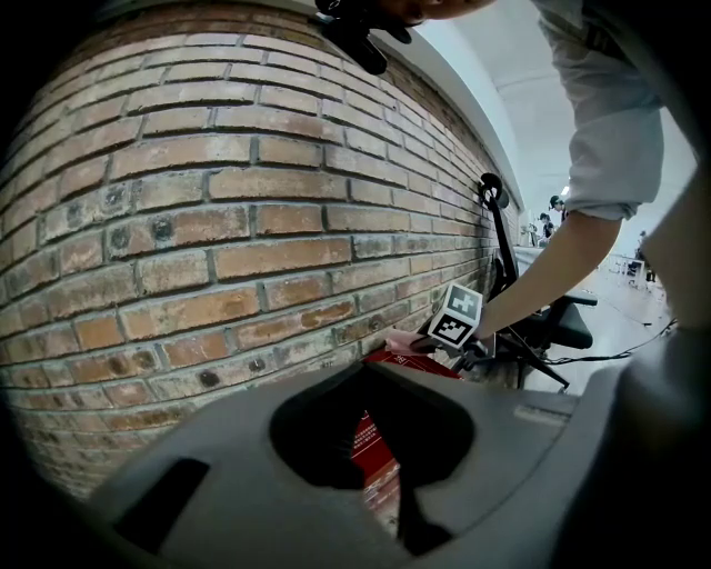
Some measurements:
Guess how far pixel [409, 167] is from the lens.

About 39.5 cm from the camera.

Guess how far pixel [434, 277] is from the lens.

About 53.8 cm from the camera.

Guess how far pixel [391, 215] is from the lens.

About 38.0 cm from the camera.

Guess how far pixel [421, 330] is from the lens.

About 37.8 cm from the camera.

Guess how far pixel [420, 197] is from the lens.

About 43.8 cm from the camera.

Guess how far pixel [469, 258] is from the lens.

About 72.0 cm from the camera.

